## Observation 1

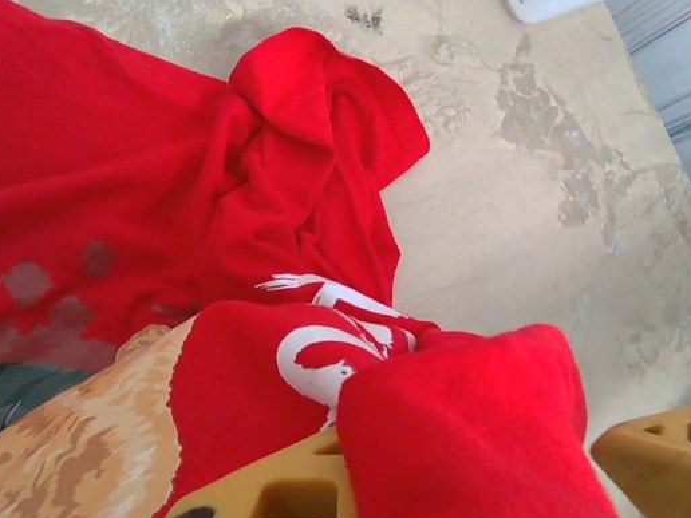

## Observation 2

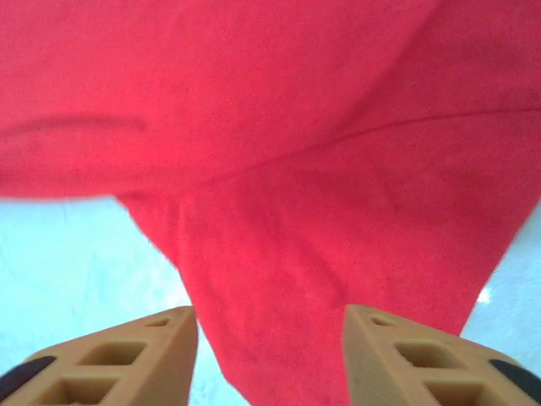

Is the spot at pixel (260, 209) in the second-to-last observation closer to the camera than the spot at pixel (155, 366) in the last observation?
nope
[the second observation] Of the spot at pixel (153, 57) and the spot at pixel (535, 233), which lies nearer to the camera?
the spot at pixel (535, 233)
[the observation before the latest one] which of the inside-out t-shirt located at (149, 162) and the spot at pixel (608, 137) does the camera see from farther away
the spot at pixel (608, 137)
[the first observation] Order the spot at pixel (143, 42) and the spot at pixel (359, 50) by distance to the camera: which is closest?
the spot at pixel (143, 42)
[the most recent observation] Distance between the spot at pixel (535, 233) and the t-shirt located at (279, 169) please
0.111m
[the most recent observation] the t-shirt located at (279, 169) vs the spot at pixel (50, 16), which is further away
the spot at pixel (50, 16)
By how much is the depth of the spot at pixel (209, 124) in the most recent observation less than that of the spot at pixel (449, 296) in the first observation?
0.172m
